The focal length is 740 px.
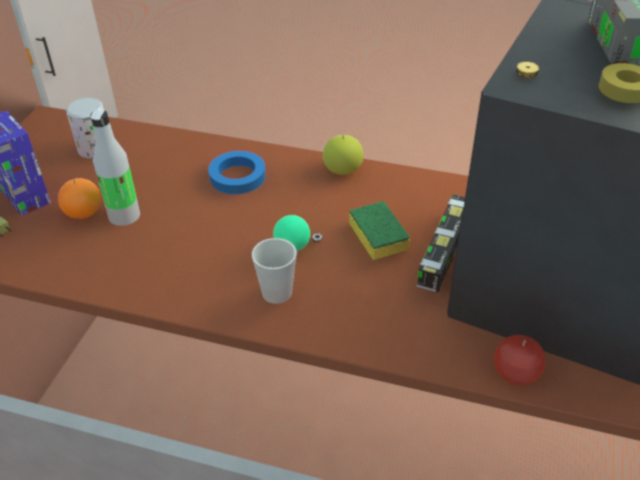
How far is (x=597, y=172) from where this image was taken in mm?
938

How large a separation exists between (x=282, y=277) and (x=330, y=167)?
35.9 cm

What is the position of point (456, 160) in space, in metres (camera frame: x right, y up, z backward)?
(0.504, 0.293, -2.728)

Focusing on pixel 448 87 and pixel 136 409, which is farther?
pixel 448 87

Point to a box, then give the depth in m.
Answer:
(441,247), 1.295 m

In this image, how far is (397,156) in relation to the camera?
2751mm

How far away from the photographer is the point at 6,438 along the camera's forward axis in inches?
40.46

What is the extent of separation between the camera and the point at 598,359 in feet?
3.73

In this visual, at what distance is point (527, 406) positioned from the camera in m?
1.11

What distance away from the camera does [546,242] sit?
3.427 feet

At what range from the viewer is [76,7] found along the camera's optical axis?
256.7 cm

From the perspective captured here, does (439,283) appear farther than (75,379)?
No

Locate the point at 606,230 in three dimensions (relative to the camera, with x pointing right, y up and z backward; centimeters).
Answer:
(38.2, 1.3, -98.6)

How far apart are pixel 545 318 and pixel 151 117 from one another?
218.2 cm

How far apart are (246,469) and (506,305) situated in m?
0.49

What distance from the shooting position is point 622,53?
0.98 meters

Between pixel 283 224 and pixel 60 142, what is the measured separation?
0.62m
